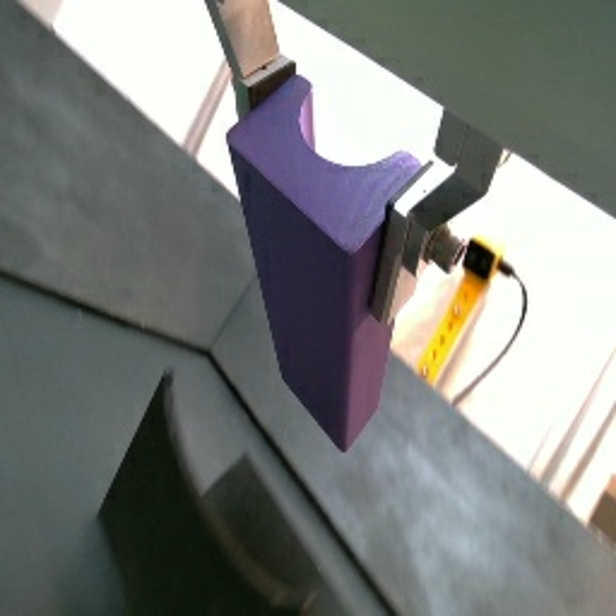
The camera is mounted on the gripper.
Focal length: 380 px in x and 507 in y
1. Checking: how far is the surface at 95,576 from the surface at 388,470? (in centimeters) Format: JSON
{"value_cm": 30}
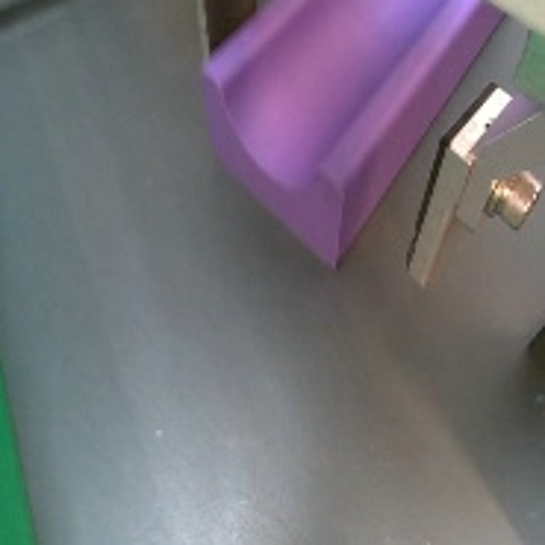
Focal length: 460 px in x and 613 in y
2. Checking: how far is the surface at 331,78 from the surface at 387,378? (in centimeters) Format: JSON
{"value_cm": 8}
